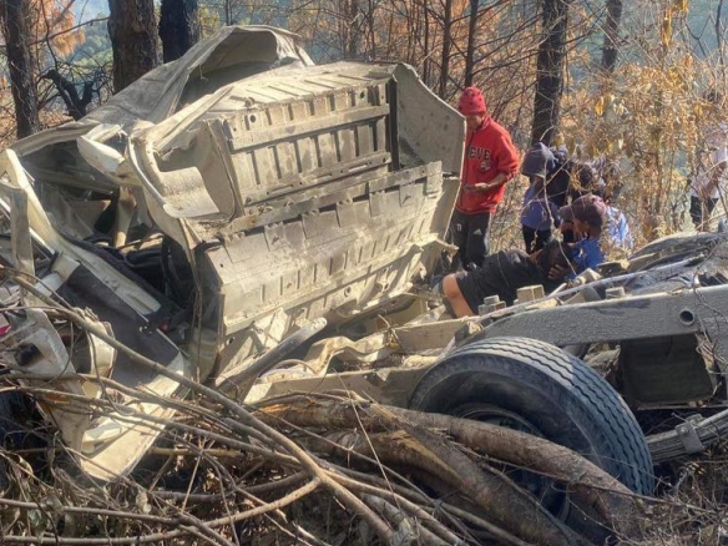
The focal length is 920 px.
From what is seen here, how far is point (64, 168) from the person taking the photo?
5802mm

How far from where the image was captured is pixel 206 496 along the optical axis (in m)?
3.66

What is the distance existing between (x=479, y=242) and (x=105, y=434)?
5.33 metres

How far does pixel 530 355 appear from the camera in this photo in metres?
3.90

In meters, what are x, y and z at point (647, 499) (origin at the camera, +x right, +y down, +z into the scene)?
(0.99, 0.79, 3.26)

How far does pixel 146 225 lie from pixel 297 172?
1022mm

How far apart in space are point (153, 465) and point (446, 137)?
3.29 meters

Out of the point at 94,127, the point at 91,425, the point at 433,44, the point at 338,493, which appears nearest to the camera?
the point at 338,493

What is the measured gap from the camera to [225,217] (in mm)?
4987

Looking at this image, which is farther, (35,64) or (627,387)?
(35,64)

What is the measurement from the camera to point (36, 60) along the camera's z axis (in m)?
14.0

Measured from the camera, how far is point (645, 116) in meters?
9.25

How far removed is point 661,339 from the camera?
165 inches

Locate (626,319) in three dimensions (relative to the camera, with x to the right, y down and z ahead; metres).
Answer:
(1.13, 0.20, 4.06)

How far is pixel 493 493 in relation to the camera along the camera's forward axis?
3.65m

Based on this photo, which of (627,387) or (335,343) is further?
(335,343)

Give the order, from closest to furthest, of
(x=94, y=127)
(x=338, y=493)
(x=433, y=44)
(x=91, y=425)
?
(x=338, y=493), (x=91, y=425), (x=94, y=127), (x=433, y=44)

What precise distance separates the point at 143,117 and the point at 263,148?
1.10 metres

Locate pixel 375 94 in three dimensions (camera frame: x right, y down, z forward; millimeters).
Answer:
(77, -1226, 6421)

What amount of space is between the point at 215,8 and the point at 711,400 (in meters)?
16.0

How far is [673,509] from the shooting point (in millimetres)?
3380

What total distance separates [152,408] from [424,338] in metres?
1.53

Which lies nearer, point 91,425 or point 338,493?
point 338,493
